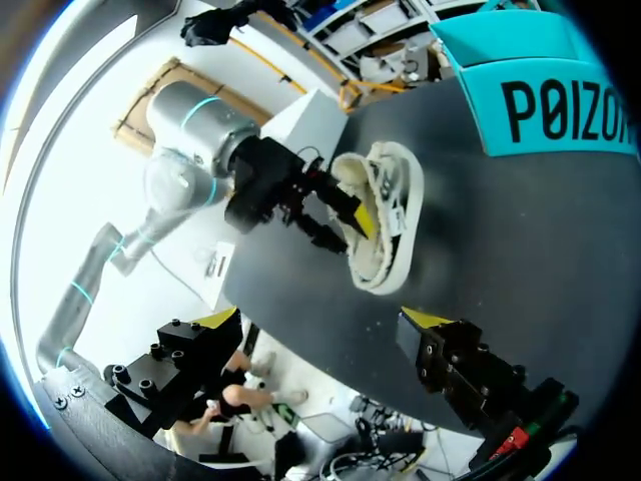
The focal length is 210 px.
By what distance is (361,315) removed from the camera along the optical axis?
30.4 cm

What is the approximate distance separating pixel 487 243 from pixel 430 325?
209mm

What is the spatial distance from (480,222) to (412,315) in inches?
8.60

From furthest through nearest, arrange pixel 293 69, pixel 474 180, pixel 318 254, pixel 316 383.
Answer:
1. pixel 293 69
2. pixel 316 383
3. pixel 318 254
4. pixel 474 180

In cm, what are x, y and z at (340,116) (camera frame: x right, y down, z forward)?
(5.9, -36.4, 56.4)

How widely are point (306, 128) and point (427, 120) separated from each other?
0.29 metres

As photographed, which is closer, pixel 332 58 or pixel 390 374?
pixel 390 374

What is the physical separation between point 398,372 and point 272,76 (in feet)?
7.72

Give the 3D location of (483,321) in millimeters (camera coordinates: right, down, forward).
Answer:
(187, 96, 177)

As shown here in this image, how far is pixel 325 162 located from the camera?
1.778 ft

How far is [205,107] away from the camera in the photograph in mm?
209

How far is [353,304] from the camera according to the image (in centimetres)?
32.3

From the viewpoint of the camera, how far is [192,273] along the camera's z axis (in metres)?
1.36

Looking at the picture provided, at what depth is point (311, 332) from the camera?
356mm

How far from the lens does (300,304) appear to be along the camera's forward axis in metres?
0.41

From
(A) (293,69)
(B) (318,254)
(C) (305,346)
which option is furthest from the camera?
(A) (293,69)

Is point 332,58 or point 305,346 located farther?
point 332,58

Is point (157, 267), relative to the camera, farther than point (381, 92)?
No

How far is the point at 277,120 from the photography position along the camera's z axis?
70.0 centimetres

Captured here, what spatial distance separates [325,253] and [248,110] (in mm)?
1626

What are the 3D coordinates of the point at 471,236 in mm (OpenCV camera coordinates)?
(197, -1, 227)

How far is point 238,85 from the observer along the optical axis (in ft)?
4.79

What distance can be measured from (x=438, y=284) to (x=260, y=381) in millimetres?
1759
